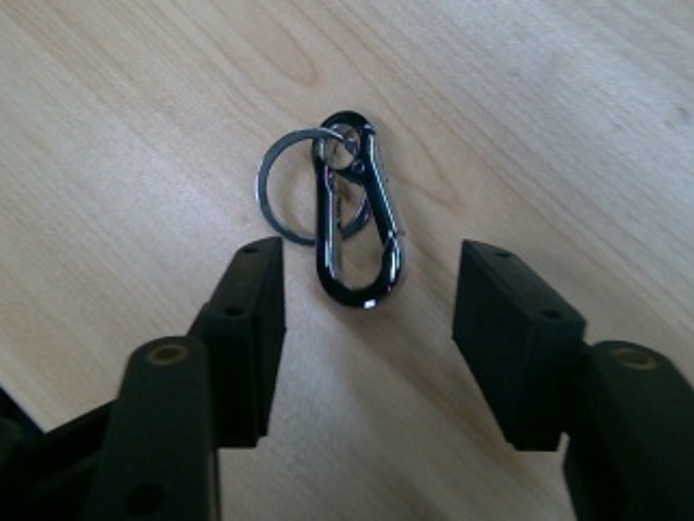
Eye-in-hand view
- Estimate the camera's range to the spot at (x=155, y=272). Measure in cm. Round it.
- about 13cm
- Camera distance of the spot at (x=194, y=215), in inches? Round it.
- about 5in
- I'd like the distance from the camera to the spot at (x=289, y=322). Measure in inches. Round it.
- about 5in
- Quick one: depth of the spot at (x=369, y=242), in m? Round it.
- about 0.12m
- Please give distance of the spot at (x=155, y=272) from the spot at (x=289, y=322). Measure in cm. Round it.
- about 4cm
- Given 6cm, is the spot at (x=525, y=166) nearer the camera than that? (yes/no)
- no
